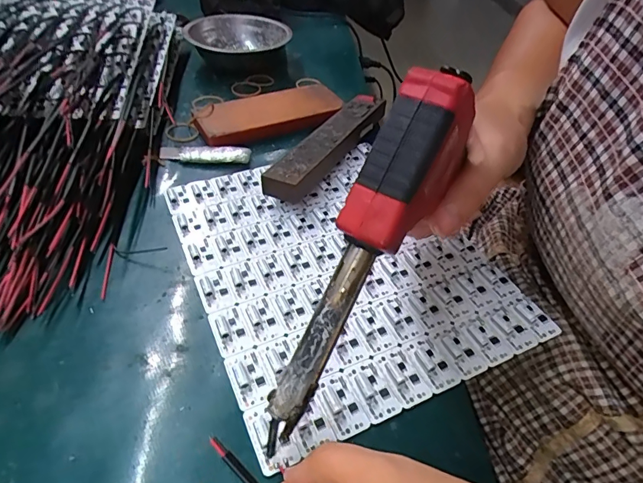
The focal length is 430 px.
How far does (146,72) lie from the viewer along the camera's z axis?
0.444 m

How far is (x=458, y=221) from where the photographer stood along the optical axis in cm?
23.4

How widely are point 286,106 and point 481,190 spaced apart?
266mm

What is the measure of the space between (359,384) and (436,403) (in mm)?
44

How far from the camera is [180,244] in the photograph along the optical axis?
0.320 m

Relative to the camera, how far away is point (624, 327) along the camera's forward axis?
0.727 ft

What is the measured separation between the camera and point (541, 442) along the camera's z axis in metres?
0.304

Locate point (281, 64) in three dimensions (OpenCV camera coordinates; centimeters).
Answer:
(-5.2, -22.8, 56.1)

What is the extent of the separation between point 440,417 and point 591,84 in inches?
7.98

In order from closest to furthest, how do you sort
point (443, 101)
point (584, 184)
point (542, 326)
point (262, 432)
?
point (443, 101), point (262, 432), point (584, 184), point (542, 326)

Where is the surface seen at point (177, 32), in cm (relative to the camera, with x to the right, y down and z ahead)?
(-18.5, -26.6, 55.5)

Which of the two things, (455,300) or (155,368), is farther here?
(455,300)

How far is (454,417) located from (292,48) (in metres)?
0.495

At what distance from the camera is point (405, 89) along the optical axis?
190mm

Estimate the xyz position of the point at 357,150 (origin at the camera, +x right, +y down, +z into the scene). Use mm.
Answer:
(34, -87, 417)

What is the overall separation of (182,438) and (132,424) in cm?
2.8

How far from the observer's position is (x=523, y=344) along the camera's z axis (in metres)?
0.267

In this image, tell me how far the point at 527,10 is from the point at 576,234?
252 mm

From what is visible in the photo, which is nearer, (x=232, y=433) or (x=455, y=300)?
(x=232, y=433)

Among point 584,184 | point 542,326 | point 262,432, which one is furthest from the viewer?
point 542,326

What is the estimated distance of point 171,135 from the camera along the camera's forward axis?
1.396 feet

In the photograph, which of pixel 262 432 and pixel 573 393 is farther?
pixel 573 393

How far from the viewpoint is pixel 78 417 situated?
0.226 m
